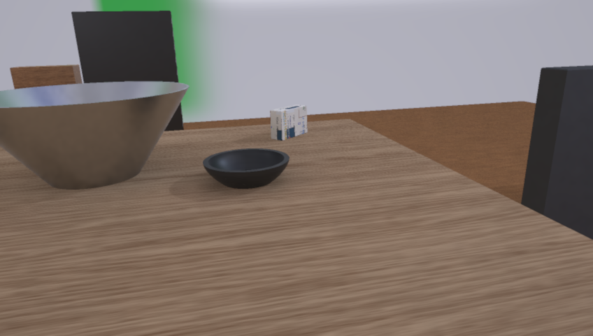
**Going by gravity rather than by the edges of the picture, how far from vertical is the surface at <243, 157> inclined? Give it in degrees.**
33

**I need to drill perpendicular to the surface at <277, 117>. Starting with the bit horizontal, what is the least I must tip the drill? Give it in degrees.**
0

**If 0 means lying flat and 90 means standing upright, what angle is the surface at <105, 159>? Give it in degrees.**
55

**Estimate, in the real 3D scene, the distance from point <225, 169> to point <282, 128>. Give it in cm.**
16

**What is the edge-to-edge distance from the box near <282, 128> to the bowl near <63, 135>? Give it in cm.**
13

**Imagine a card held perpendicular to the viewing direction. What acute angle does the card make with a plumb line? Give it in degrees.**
17

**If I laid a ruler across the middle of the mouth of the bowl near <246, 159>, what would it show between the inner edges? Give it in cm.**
7

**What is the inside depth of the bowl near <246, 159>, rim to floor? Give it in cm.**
2

